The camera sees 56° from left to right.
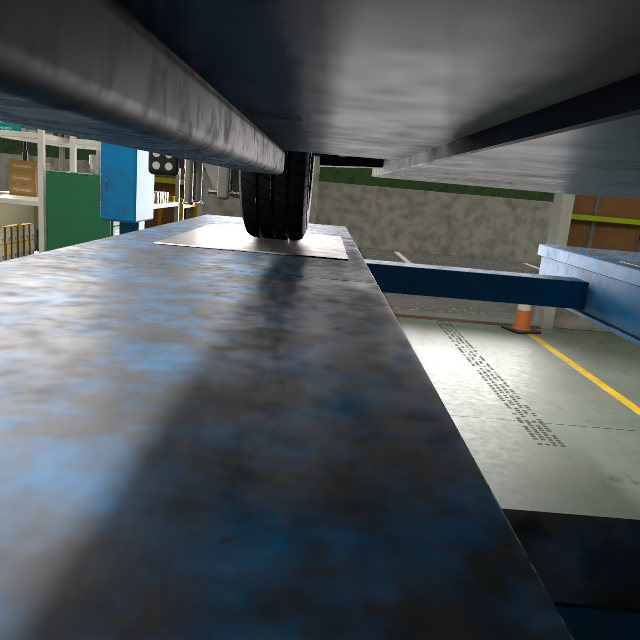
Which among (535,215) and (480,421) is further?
(535,215)

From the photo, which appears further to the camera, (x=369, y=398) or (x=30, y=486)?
(x=369, y=398)

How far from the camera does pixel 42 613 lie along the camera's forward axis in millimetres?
215

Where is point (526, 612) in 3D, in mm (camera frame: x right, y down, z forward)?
(81, 115, 239)

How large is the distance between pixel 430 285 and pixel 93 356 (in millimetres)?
1756

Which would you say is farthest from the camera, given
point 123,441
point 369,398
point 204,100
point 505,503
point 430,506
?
point 505,503

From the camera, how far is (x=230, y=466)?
1.110ft

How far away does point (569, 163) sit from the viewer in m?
0.665

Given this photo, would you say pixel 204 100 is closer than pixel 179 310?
Yes

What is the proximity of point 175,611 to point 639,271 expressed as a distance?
74.28 inches

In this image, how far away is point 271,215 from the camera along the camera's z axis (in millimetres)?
1500

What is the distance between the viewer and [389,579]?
0.252 metres

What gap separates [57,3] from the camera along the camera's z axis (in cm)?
19.0

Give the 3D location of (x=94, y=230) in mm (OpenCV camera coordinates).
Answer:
(-1187, -471, 3192)

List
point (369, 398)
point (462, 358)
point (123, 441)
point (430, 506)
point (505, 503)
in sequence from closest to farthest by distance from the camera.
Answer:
1. point (430, 506)
2. point (123, 441)
3. point (369, 398)
4. point (505, 503)
5. point (462, 358)

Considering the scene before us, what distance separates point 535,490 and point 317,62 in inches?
92.62

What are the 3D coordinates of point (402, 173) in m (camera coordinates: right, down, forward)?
(0.196, -0.348, 1.440)

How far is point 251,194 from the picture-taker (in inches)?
56.70

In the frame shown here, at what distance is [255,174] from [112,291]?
690mm

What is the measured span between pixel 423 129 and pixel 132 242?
2.912 ft

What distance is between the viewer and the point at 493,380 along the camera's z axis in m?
3.808

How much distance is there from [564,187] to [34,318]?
121.4cm

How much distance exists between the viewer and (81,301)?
718 millimetres
